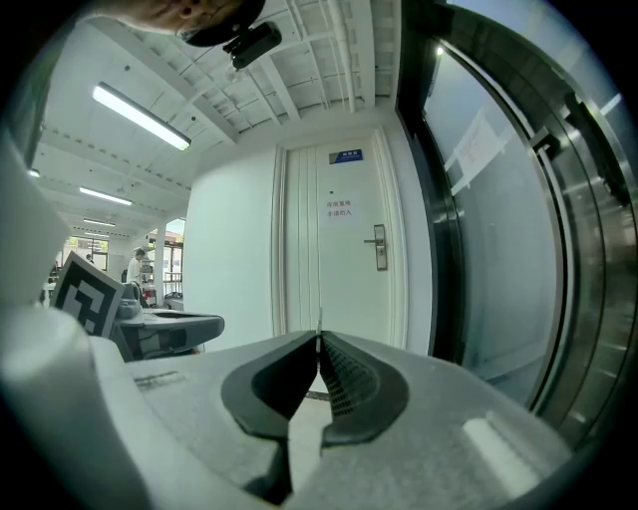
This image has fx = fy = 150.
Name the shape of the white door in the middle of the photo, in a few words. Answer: Tall upright rectangle
Is the spot at (289, 193) further back in the scene than the spot at (398, 239)? Write 1 for yes and 0 for no. Answer: 1
For this image, determine the depth of the door handle at (377, 247). Give it in millimeters. A rough figure will do. Tell me briefly. Answer: Roughly 989 mm from the viewpoint.
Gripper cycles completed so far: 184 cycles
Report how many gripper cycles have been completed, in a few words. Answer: 184 cycles
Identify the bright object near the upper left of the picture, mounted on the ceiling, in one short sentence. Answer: It is a long tube-style ceiling light.
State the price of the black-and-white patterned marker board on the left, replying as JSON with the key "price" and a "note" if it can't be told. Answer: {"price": null, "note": "The photo doesn't show what the marker board cost."}
Depth reading at the spot at (265, 293)? Give it in millimeters. A rough figure will do. Tell me briefly. Answer: The spot at (265, 293) sits about 1146 mm away.
How far would I have to move to get from the door handle at (377, 247) to the spot at (348, 227) in a straight line? Give it in millimeters. A rough figure will do. Tell me briefly. Answer: Just about 248 mm.
